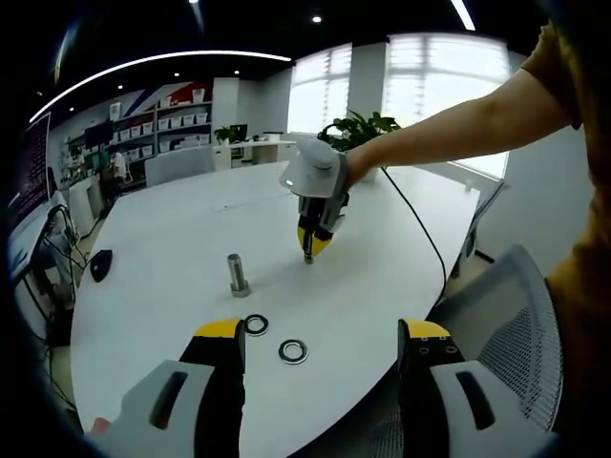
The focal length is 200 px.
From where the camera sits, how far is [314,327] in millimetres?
252

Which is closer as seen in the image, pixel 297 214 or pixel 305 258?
pixel 305 258

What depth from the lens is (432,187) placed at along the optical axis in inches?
44.55

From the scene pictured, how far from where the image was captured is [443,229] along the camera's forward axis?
569 millimetres

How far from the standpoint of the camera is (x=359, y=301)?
0.984 ft

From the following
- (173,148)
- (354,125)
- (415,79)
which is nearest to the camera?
(354,125)

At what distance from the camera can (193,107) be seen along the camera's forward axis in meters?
3.874

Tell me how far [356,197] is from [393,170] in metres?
0.891

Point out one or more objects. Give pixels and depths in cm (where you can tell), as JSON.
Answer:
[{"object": "washers", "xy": [256, 323], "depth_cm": 24.7}, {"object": "mesh chair", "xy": [505, 323]}]

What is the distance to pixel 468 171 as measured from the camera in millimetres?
1775

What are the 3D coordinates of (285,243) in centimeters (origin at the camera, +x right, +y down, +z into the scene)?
(-6.3, 2.1, 43.1)

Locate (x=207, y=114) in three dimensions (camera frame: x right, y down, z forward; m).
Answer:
(-2.924, -3.267, 4.209)

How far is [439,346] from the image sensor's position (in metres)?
0.070

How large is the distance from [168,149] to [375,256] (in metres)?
5.217

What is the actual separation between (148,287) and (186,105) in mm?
5758

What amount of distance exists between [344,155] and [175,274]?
356 mm

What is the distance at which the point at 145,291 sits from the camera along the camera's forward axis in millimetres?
252

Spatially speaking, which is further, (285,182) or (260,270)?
(260,270)
